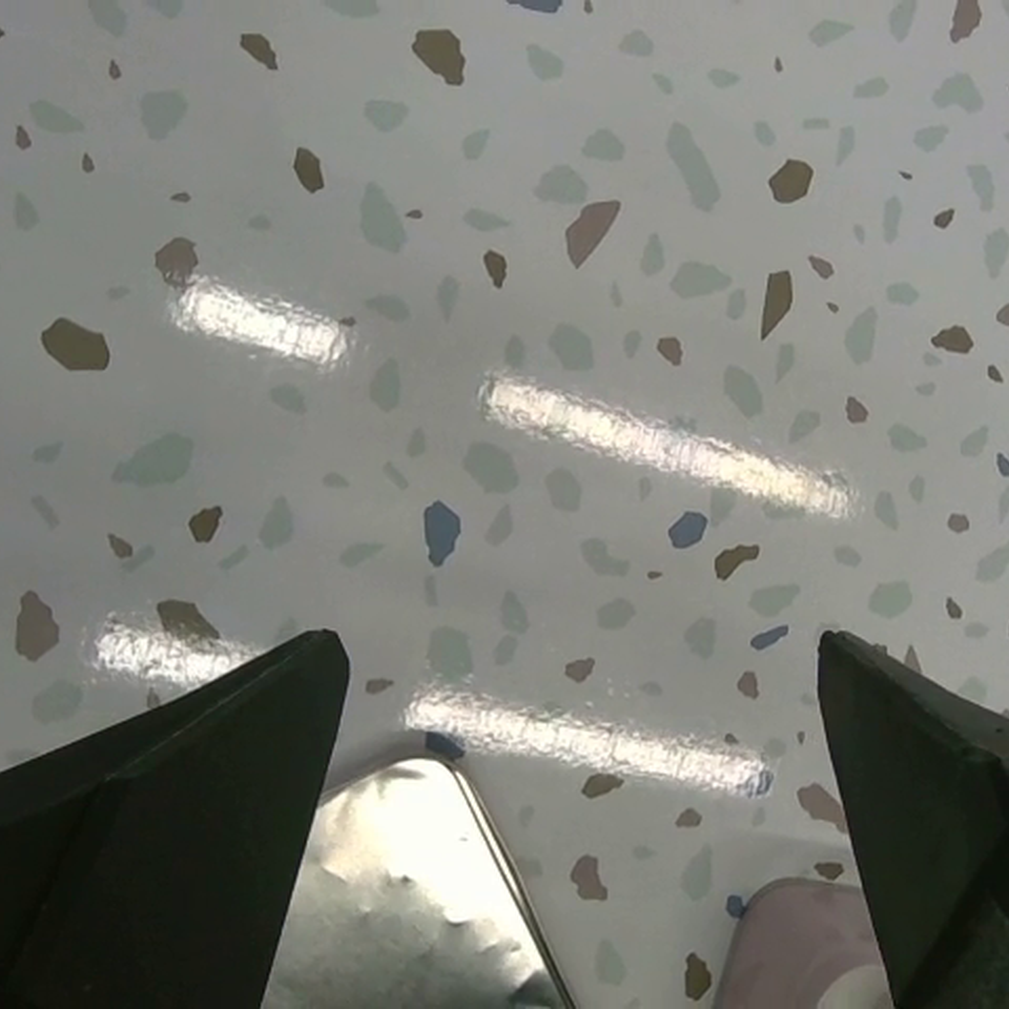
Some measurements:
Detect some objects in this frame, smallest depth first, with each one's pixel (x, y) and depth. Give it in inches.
- silver metal tray: [406, 894], 11.1 in
- purple tray: [797, 942], 11.4 in

